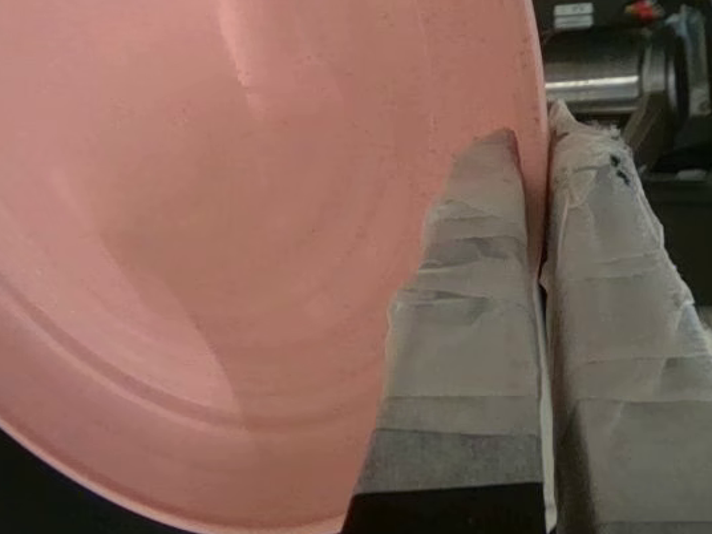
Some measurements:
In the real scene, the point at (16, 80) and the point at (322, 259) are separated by 9.2 centimetres, point to point.
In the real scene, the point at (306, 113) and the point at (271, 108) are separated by 1.1 centimetres, point to point.
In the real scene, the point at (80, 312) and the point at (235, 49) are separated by 8.2 centimetres, point to point.
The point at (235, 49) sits 20.8 centimetres from the camera.
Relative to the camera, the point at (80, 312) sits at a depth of 23.6 centimetres.
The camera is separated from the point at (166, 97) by 22.1 centimetres.
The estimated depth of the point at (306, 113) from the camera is 20.3 centimetres.
